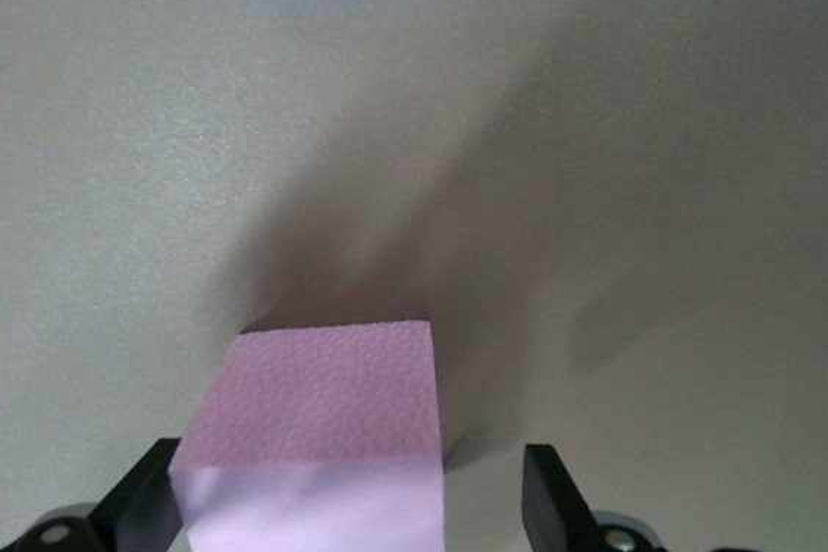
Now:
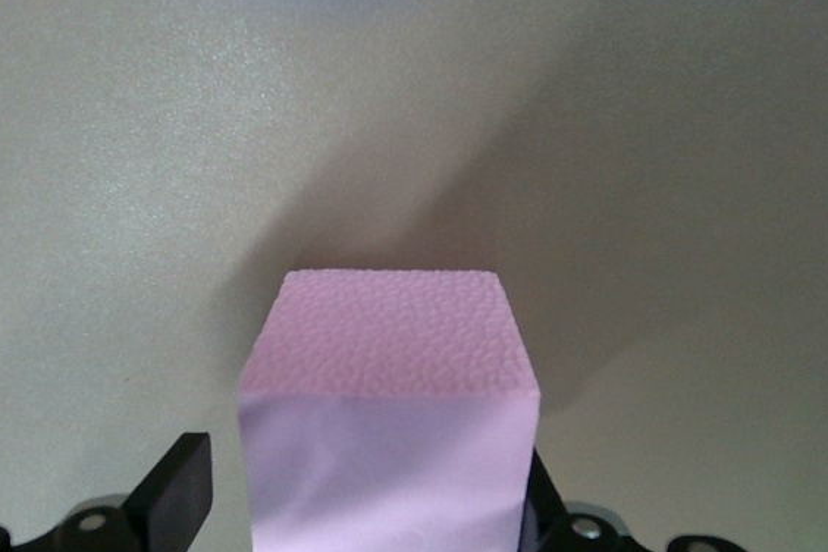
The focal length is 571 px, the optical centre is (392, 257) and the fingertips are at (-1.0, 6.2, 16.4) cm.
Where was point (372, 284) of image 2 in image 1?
[310, 343]
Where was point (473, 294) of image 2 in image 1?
[401, 347]
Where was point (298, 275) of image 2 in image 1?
[245, 339]
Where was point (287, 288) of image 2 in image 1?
[232, 355]
